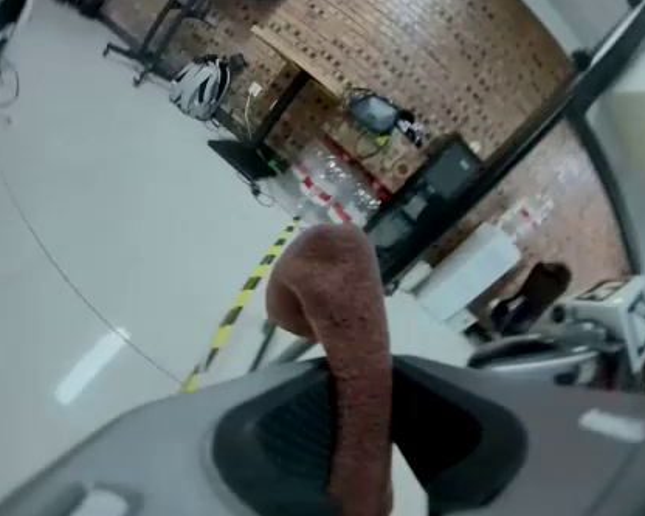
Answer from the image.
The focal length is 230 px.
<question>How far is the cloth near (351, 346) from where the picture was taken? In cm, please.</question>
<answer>That's 8.5 cm.</answer>
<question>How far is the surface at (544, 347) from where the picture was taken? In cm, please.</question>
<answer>That's 14.6 cm.</answer>
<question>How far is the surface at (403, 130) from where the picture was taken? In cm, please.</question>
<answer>That's 126.3 cm.</answer>
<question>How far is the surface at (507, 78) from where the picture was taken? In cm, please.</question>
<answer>That's 109.4 cm.</answer>
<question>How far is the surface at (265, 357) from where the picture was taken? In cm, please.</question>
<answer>That's 64.9 cm.</answer>
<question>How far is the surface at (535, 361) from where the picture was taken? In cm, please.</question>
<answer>That's 12.2 cm.</answer>
